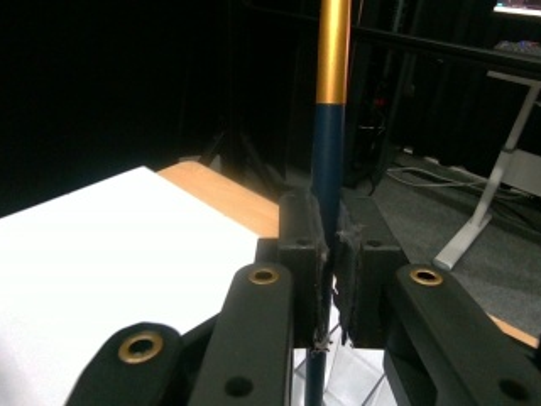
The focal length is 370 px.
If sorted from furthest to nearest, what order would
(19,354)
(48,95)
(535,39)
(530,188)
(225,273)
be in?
(535,39), (530,188), (48,95), (225,273), (19,354)

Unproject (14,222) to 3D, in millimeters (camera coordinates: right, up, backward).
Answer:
(-328, -25, -484)

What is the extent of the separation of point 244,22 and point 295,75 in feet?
0.881

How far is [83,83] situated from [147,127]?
27.8cm

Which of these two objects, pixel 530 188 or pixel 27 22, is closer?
pixel 27 22

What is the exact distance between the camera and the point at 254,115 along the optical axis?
1620 mm

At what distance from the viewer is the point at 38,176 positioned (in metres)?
1.054

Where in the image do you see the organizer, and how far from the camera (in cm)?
(355, 374), 32.9 cm

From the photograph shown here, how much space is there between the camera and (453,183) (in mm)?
1900

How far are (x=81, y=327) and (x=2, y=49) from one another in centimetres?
82.5

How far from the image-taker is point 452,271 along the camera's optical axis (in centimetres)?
139.2

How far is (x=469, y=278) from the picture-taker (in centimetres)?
136.1

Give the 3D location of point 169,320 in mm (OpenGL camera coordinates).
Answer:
(-100, -117, -370)

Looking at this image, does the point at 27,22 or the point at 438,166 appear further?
the point at 438,166

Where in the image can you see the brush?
[330, 102]

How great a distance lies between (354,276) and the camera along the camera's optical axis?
0.078 metres

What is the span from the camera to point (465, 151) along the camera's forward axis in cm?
194.5

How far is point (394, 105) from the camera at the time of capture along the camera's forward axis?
1.467m

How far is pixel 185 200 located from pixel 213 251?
0.400ft
